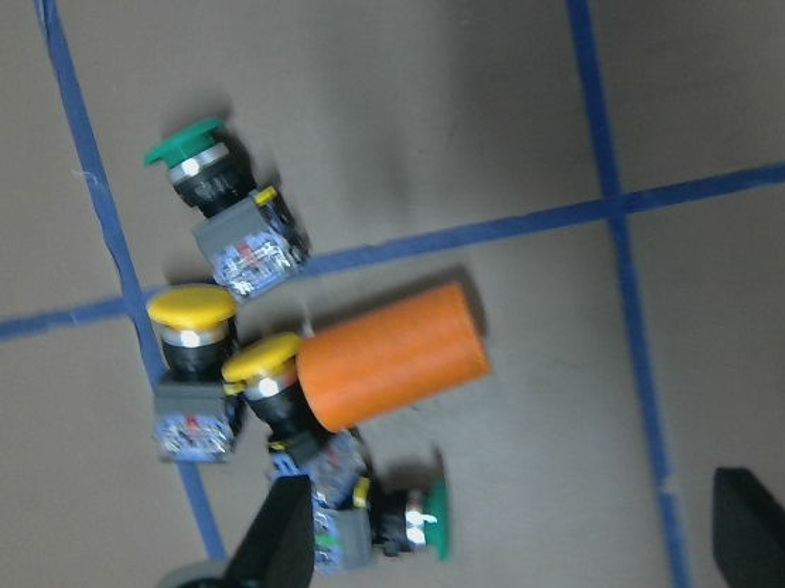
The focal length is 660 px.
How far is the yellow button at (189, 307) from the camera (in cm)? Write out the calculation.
True size ≈ 3.8 cm
Edge pixels: (147, 307), (236, 307)
Apparent size = 236 - 147 = 89 px
Distance from the camera = focal length · true size / apparent size = 660 · 3.8 / 89 = 28.2 cm
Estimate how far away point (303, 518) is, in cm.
13.7
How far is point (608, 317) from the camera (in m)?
0.309
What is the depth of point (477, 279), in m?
0.303
